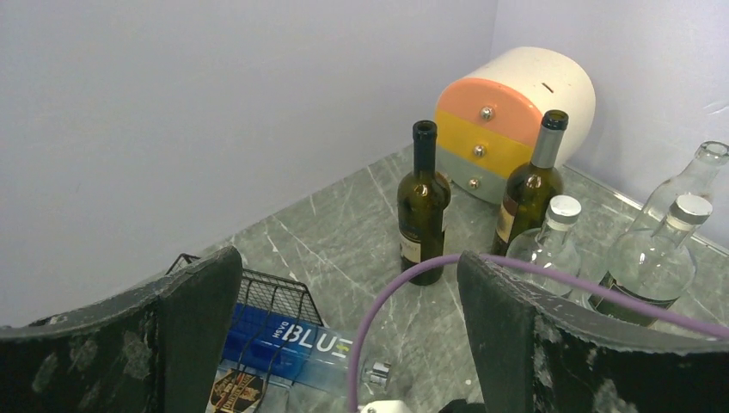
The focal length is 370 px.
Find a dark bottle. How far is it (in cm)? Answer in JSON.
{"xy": [424, 189], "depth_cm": 49.3}
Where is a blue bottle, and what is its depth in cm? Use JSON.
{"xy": [307, 348], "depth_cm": 48.4}
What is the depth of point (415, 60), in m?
0.776
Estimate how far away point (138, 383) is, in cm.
7.9
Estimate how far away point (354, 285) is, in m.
0.642
